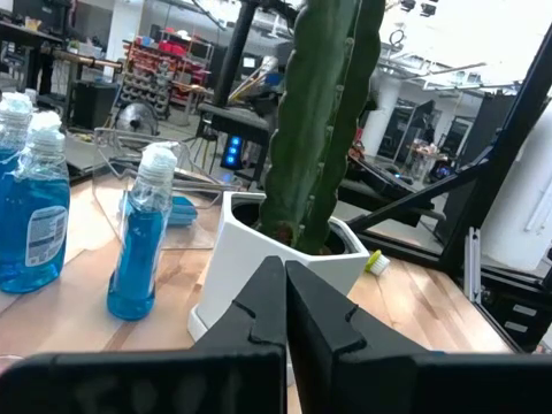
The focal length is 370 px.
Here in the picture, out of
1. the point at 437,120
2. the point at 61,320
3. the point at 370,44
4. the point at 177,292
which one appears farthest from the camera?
the point at 437,120

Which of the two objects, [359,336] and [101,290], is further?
[101,290]

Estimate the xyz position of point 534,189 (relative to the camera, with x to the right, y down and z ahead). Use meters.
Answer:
(2.201, -0.151, 3.297)

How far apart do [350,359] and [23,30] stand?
175.30 inches

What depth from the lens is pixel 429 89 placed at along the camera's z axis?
440.9 centimetres

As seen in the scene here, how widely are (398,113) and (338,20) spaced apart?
4.417 metres

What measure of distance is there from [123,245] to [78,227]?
0.206 metres

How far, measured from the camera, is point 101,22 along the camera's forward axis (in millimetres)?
4238

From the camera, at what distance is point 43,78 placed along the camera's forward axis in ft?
12.028

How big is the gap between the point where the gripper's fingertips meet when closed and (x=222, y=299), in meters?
0.198

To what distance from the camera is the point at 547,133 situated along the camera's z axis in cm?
330.5

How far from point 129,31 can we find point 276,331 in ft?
16.808

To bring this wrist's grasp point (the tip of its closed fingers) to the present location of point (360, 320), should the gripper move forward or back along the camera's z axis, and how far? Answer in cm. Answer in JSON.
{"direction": "back", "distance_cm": 4.0}

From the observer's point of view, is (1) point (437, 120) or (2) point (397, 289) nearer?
(2) point (397, 289)

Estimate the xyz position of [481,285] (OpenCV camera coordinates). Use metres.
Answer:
(0.427, 0.165, 0.799)

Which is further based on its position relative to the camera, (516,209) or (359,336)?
(516,209)

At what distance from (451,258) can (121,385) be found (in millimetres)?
868

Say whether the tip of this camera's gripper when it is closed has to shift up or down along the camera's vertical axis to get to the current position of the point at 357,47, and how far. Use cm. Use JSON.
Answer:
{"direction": "up", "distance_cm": 13.4}

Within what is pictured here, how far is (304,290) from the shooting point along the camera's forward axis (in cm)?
8.4

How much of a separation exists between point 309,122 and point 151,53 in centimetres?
432.7

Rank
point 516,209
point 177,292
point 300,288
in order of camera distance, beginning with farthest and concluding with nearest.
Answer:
point 516,209
point 177,292
point 300,288

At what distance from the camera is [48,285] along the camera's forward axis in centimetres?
37.1

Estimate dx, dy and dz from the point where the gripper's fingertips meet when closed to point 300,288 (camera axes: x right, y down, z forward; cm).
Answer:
(0.2, -0.2, -2.5)

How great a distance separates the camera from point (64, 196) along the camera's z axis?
349 mm

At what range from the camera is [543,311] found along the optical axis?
2.605ft

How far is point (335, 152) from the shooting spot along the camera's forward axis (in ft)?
0.965

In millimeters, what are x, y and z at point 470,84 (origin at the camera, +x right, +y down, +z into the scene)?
(2164, -1365, 4273)
